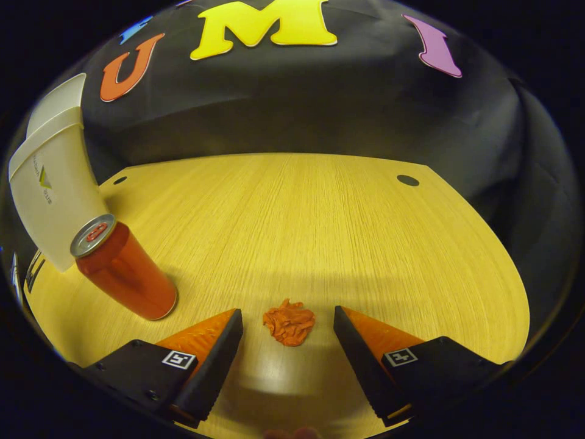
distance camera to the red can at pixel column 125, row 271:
10.2 centimetres.
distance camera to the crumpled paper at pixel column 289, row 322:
14.8 centimetres.
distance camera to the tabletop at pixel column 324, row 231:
26.0 centimetres.
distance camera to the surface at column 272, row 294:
18.2 centimetres.
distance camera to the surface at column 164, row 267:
20.2 centimetres.
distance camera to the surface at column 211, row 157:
52.1 centimetres.
